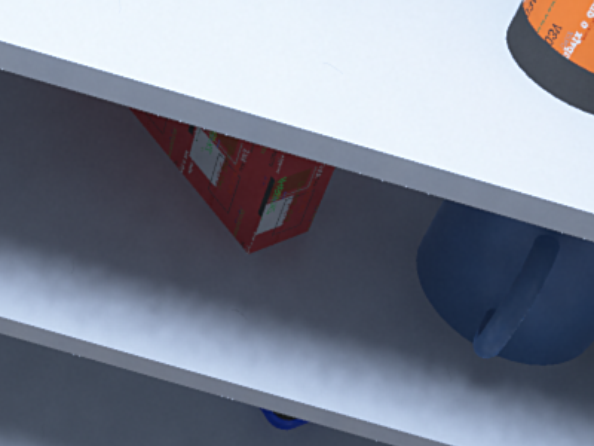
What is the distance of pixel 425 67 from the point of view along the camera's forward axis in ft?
1.106

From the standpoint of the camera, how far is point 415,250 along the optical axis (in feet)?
1.539

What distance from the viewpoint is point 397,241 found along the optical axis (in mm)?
470

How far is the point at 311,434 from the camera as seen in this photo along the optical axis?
0.541 metres

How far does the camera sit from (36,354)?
0.525 meters

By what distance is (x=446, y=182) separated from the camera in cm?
30.4

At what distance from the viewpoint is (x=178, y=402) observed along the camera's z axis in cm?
53.0

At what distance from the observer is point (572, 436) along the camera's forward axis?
41.8 centimetres
